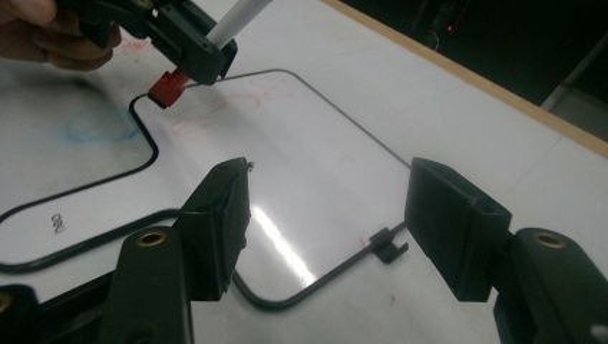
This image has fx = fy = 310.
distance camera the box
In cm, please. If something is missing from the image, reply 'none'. none
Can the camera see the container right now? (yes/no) no
